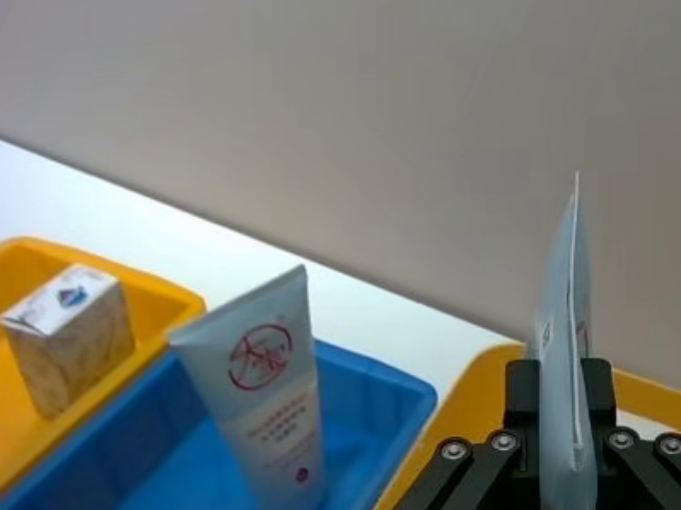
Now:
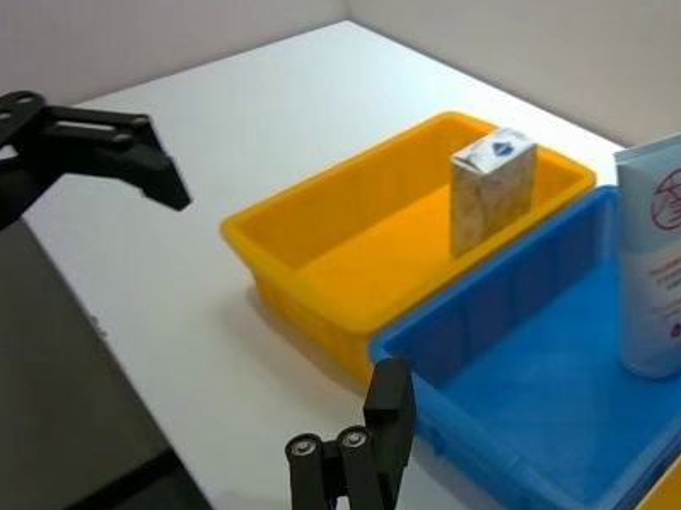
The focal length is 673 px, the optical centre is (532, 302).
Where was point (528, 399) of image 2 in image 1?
out of view
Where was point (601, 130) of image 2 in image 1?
[227, 222]
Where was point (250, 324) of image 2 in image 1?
out of view
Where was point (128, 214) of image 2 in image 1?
out of view
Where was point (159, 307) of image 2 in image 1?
out of view
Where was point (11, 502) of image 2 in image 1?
out of view
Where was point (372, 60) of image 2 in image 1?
out of view
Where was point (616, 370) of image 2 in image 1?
out of view
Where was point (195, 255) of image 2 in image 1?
out of view
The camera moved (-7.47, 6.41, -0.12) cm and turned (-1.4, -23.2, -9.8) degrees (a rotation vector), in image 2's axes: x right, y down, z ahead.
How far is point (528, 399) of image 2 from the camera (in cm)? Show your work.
Same point in image 1: out of view, so can't triangulate
Estimated depth: about 46.1 cm
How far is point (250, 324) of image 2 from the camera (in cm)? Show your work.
Same point in image 1: out of view, so can't triangulate
Estimated depth: about 53.4 cm
